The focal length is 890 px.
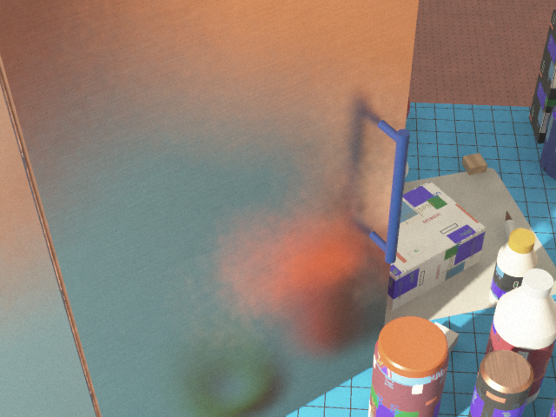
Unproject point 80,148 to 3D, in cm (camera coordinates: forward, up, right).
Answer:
(61.7, 4.2, -13.6)

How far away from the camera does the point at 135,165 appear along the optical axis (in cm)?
65.6

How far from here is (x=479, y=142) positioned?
1352 millimetres

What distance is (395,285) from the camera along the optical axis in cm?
108.7

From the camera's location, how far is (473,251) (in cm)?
115.1

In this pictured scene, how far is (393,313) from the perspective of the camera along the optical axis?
1.118 meters

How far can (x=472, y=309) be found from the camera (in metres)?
1.120

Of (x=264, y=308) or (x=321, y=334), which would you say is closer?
(x=264, y=308)

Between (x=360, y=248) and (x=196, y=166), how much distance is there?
0.847ft

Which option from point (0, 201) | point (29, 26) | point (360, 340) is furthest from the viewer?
point (360, 340)

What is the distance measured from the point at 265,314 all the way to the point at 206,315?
75 mm

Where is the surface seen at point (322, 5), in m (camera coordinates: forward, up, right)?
(0.666, 0.151, 0.033)

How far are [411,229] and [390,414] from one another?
10.72 inches

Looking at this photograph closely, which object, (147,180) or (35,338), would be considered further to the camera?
(35,338)

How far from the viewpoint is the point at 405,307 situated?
112.5 cm

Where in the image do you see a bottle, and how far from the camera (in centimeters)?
(527, 324), 92.8 centimeters

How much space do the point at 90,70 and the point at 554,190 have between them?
86.4 centimetres

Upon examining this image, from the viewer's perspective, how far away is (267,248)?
805 millimetres
